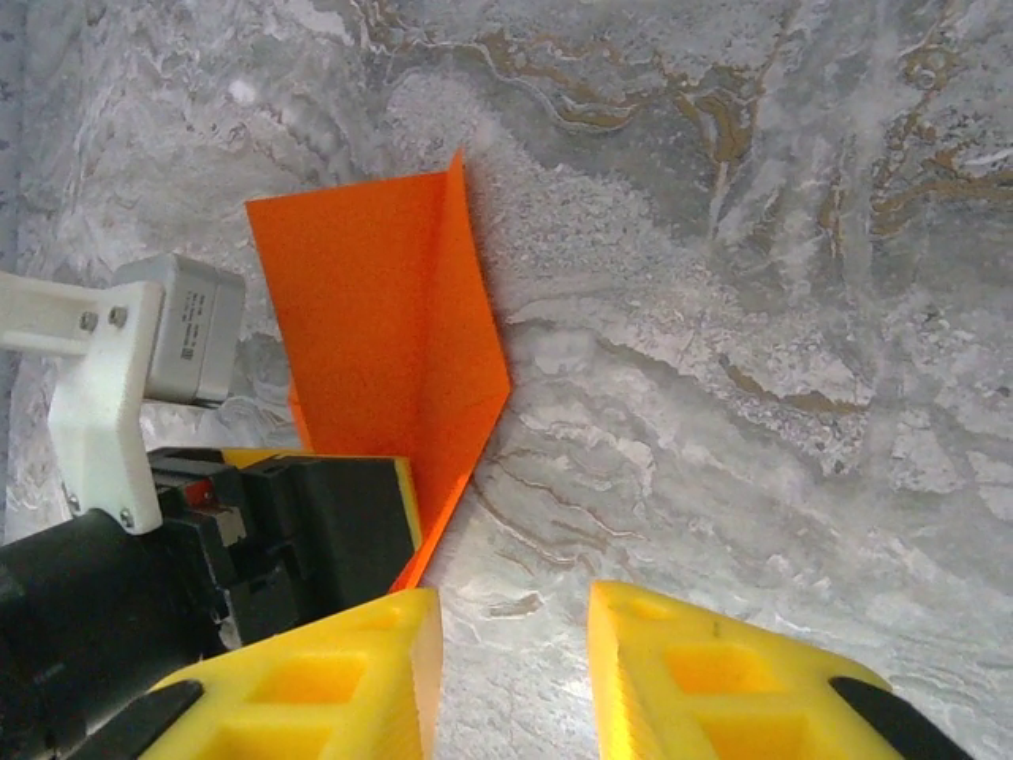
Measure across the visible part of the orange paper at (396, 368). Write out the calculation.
Real size ≈ 14.8 cm
Opposite edges: (355, 185), (436, 544)
Size in pixels = √((436 - 355)² + (544 - 185)²) = 368 px
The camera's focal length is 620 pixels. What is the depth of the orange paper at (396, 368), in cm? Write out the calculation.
Depth = focal length · real size / size in pixels = 620 · 14.8 / 368 = 24.9 cm
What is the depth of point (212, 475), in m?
0.179
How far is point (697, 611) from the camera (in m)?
0.080
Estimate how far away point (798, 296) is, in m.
0.167
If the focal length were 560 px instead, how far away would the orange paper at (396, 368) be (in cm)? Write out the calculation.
Depth = focal length · real size / size in pixels = 560 · 14.8 / 368 = 22.5 cm
